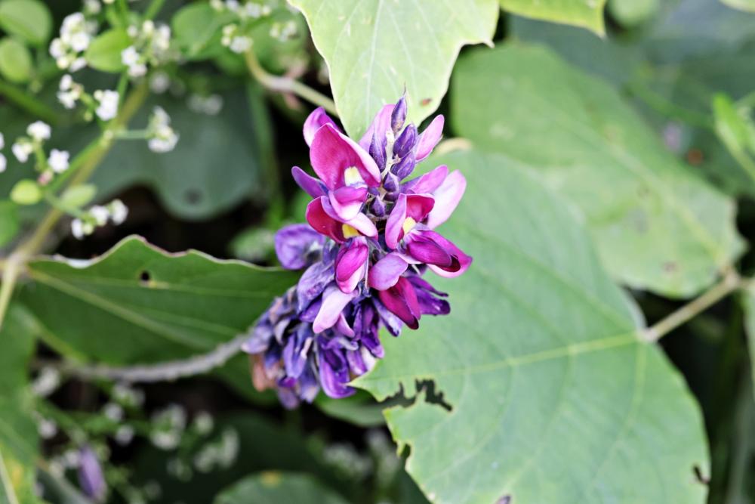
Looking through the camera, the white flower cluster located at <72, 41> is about 36.1 centimeters away.
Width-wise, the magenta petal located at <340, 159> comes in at 1.3 centimeters.
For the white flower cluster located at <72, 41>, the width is 1.1 centimeters.
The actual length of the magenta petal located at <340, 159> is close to 2.0 centimeters.
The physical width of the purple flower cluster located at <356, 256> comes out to 4.4 centimeters.
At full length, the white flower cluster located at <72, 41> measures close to 1.8 centimeters.
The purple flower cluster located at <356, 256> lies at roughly 29.3 centimeters from the camera.
